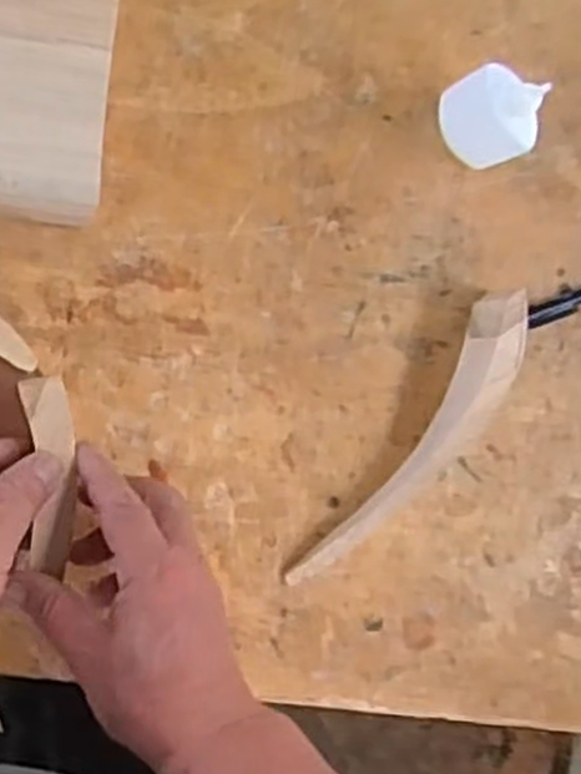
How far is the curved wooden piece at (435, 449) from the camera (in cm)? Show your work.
Edge pixels: (520, 290), (320, 572)
Physical size ≈ 19.6 cm
Size in pixels = √((520 - 320)² + (572 - 290)²) = 346 px
Focal length ≈ 970 px
Depth = focal length × physical size / size in pixels = 970 × 19.6 / 346 = 54.9 cm
